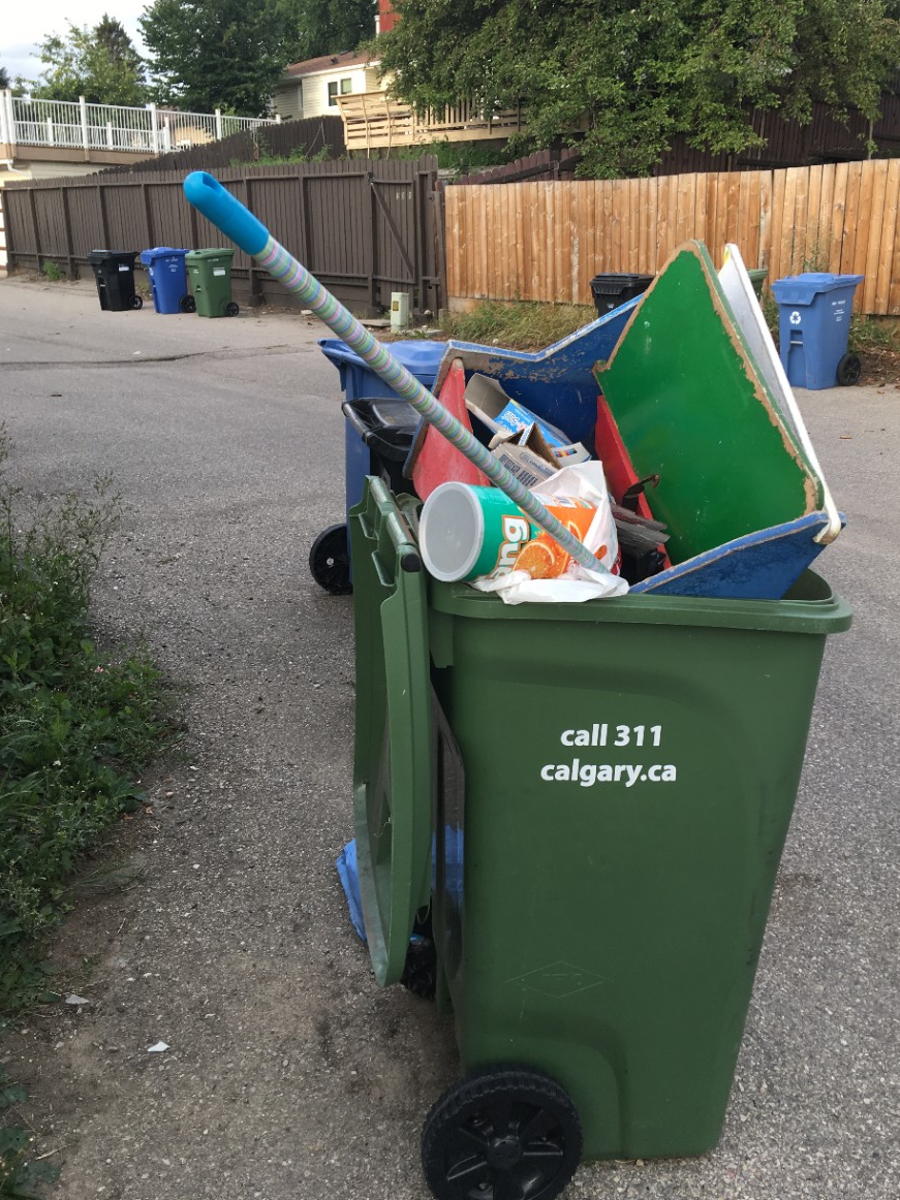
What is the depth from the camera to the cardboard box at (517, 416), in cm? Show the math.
Opposite edges: (474, 373), (567, 445)
True span across the line of sight ≈ 29.2 cm
Span in pixels = √((567 - 474)² + (445 - 373)²) = 118 px
Focal length ≈ 1060 px
Distance = focal length × true span / span in pixels = 1060 × 29.2 / 118 = 262.3 cm
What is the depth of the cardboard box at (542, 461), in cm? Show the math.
Opposite edges: (489, 443), (589, 459)
True span across the line of sight ≈ 21.4 cm
Span in pixels = √((589 - 489)² + (459 - 443)²) = 101 px
Distance = focal length × true span / span in pixels = 1060 × 21.4 / 101 = 224.6 cm
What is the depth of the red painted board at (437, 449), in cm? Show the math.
Opposite edges: (453, 359), (481, 485)
True span across the line of sight ≈ 28.3 cm
Span in pixels = √((481 - 453)² + (485 - 359)²) = 129 px
Distance = focal length × true span / span in pixels = 1060 × 28.3 / 129 = 232.5 cm
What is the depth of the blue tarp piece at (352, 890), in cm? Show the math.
Opposite edges: (351, 840), (362, 941)
True span across the line of sight ≈ 26.4 cm
Span in pixels = √((362 - 351)² + (941 - 840)²) = 102 px
Distance = focal length × true span / span in pixels = 1060 × 26.4 / 102 = 274.4 cm
